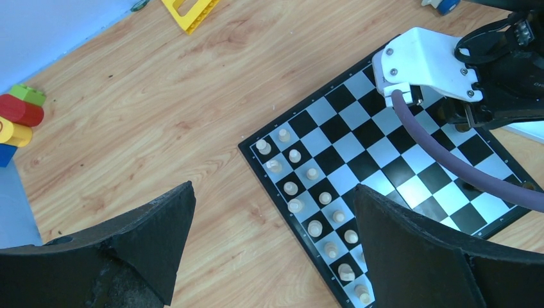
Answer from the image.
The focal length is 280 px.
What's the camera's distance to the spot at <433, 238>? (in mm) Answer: about 79 mm
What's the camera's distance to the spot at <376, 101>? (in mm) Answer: about 382 mm
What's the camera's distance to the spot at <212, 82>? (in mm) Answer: about 442 mm
